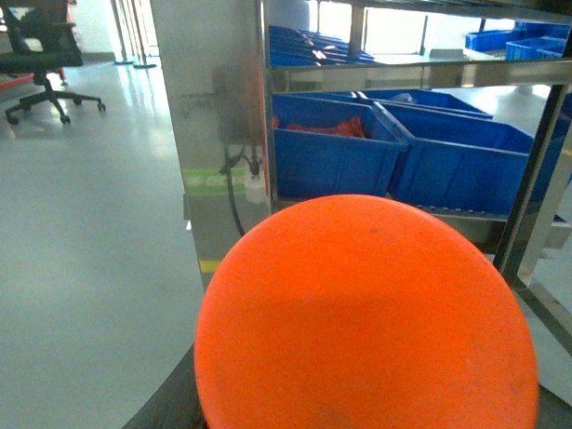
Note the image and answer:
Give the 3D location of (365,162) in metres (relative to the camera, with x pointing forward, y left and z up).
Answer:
(0.872, -0.187, 0.123)

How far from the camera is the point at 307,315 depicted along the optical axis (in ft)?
0.227

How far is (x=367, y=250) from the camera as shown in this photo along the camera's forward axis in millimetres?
73

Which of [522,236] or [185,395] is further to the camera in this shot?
[522,236]

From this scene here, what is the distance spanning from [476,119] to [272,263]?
4.269 ft

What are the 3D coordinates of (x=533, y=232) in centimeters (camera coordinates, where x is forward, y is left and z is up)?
(79.5, -54.2, -3.9)

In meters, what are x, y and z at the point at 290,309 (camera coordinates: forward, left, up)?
(0.070, -0.001, -0.018)

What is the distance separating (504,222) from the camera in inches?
35.94

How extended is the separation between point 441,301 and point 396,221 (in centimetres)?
1.8

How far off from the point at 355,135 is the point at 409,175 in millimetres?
250

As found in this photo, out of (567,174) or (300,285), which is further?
(567,174)

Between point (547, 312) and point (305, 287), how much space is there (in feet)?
2.922

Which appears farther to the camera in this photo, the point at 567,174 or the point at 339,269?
the point at 567,174

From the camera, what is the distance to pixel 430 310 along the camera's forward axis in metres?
0.067

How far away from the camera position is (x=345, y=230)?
0.249 ft

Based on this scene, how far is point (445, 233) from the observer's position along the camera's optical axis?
75mm

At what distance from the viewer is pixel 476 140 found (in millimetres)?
1207

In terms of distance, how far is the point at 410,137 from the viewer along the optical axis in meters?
0.861

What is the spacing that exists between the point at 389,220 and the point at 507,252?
37.89 inches

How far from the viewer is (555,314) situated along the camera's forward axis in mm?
743
